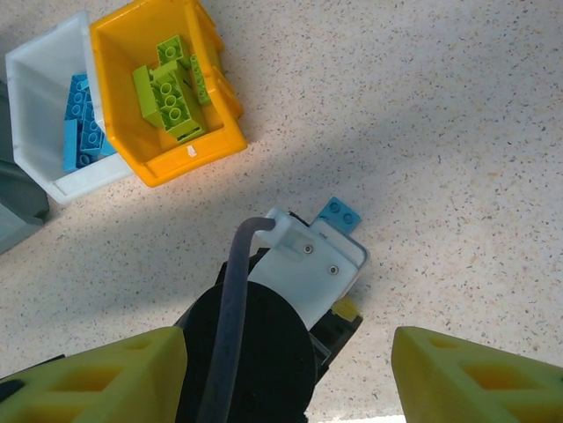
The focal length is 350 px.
Please give distance of the spot at (152,201) from the blue brick at (339,214). No need to be exact. Say it as you would aloud.
Answer: Two hundred nineteen millimetres.
Can you tell how far the spot at (152,201) is from the camera? No need to be exact. Say it as you would aloud.
Answer: Four hundred one millimetres.
Find the depth of the blue brick at (339,214). No need to be exact. Say it as you would aloud.
Answer: Three hundred twenty-eight millimetres.
What depth does the camera see the spot at (305,234) at? No need to be exact. Say it as you would aloud.
Answer: Two hundred nine millimetres.
Estimate the extra distance from the camera to the spot at (296,261) compared with the spot at (238,373). No need to be exact. Say it as you would aloud.
Answer: Eighty-eight millimetres.
How distant is the spot at (238,373) from the spot at (305,234)? No need to be exact. Say it as you would aloud.
Answer: One hundred two millimetres.
